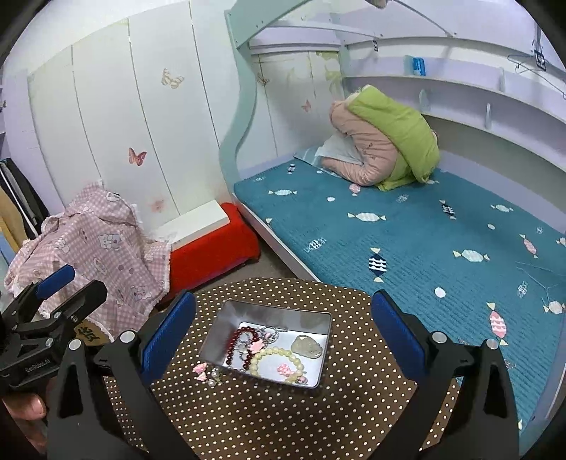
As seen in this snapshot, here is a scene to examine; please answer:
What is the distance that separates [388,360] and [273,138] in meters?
1.492

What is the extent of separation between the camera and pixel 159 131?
1060 millimetres

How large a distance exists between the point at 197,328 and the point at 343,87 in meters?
1.912

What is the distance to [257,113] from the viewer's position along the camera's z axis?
1309 millimetres

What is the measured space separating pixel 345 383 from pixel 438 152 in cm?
121.7

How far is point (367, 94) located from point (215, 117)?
918 millimetres

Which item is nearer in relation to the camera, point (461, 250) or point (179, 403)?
point (179, 403)

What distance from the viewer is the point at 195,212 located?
1356mm

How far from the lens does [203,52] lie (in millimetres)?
931

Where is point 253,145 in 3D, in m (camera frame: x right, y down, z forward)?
(-0.200, -0.582, 1.407)

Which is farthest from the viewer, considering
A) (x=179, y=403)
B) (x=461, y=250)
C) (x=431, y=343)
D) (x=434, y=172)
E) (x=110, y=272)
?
(x=434, y=172)

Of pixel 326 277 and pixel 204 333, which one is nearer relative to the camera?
pixel 204 333

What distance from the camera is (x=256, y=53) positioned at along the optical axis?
42.03 inches

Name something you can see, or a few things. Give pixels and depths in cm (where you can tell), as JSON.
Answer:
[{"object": "round brown polka-dot table", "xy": [283, 417], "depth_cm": 19.3}, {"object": "pale green bead bracelet", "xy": [271, 351]}, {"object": "teal cover", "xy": [406, 230], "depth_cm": 80.7}, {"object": "silver metal tin", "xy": [226, 327], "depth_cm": 27.6}, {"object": "dark red bead bracelet", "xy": [233, 343]}, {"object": "pale stone pendant", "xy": [307, 347], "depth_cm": 26.4}]

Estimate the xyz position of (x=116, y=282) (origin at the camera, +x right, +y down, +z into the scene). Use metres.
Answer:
(-0.754, 0.236, 0.755)

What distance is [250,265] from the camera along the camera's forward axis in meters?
1.431

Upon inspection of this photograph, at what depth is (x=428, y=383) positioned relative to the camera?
0.043m

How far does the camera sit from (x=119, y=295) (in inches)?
28.71
